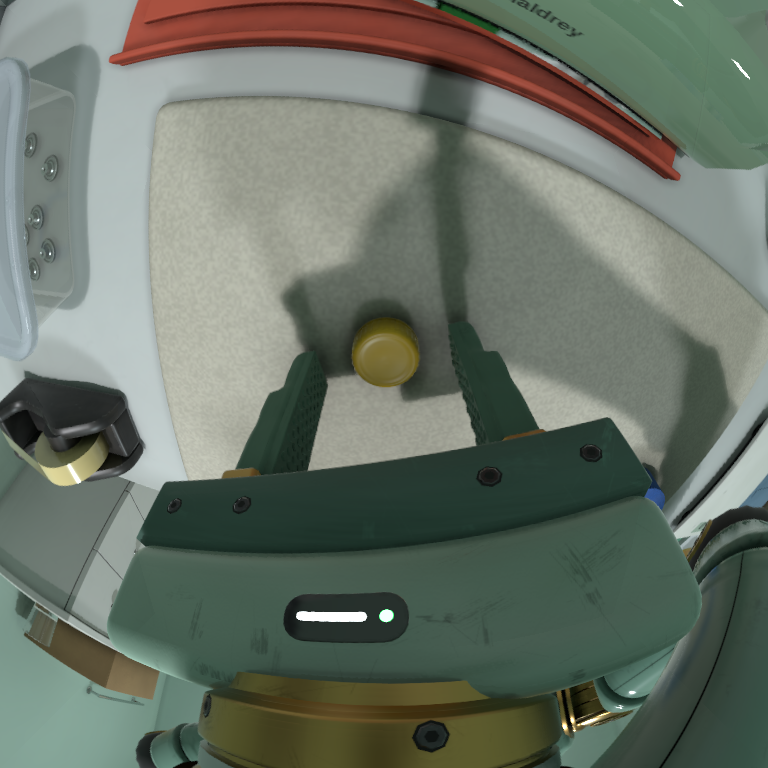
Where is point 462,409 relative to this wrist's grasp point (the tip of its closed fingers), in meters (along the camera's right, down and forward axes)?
(0.043, 0.027, 0.030)

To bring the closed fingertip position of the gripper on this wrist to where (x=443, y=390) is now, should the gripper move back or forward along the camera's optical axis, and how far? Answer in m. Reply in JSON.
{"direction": "forward", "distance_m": 0.023}

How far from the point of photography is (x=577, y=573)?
3.8 cm

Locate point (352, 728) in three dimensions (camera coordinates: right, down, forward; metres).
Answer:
(-0.003, 0.036, 0.022)

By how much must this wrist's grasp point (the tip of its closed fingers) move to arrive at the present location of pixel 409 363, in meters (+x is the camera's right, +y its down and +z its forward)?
(0.011, 0.003, 0.000)

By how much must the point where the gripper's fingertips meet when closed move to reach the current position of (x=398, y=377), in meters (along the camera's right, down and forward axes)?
(0.006, 0.010, 0.004)

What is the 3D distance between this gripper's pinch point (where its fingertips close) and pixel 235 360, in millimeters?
80

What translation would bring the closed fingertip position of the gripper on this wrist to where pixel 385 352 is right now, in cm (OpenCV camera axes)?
(0.0, -0.1, -0.3)

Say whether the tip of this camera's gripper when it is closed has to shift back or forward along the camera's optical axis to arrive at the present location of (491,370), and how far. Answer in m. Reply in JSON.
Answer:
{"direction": "back", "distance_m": 0.046}

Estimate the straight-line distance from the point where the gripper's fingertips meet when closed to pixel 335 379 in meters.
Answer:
0.034

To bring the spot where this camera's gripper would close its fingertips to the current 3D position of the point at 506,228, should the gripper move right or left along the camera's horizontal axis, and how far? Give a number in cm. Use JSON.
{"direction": "right", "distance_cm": 5.2}

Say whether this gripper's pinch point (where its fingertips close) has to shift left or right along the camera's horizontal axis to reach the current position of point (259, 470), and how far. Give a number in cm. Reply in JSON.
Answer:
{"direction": "left", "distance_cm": 3.6}

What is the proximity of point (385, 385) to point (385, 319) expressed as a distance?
0.031m

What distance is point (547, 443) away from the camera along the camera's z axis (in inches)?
2.38

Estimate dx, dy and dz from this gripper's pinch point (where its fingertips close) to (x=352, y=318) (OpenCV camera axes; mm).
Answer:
(-15, -17, 1)

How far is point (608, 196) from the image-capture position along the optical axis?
11.5 cm

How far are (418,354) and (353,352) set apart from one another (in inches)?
1.14

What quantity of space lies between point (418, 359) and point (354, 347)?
0.029 metres

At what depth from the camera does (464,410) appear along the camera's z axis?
0.600ft

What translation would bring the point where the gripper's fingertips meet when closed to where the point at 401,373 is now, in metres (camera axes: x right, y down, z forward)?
(0.008, 0.008, 0.003)
